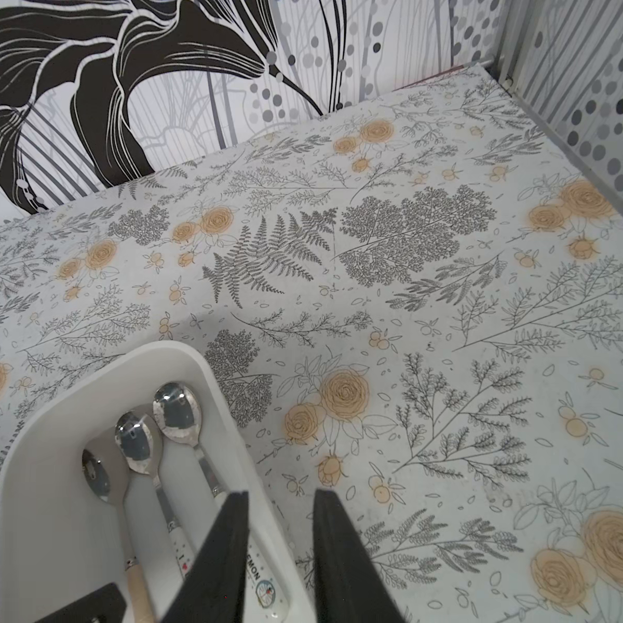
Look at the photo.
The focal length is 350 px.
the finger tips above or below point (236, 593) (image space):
above
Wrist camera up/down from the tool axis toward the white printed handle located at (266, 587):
down
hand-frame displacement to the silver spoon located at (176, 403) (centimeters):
left by 8.7, then down by 10.2, then forward by 16.1
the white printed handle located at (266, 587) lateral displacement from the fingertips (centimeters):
left by 1.1
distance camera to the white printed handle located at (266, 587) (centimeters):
22.5
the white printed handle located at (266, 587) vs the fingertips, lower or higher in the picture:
lower
